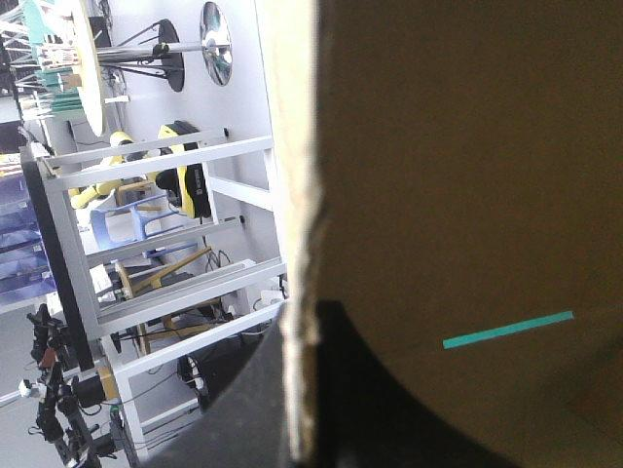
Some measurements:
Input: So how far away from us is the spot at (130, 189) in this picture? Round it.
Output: Approximately 408 cm.
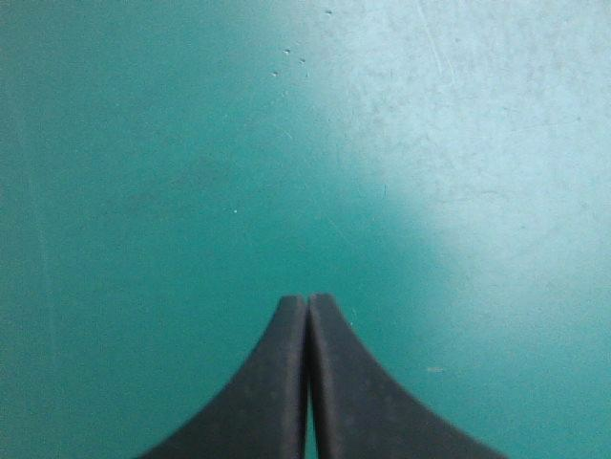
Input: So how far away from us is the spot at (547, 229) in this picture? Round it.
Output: Approximately 24 cm.
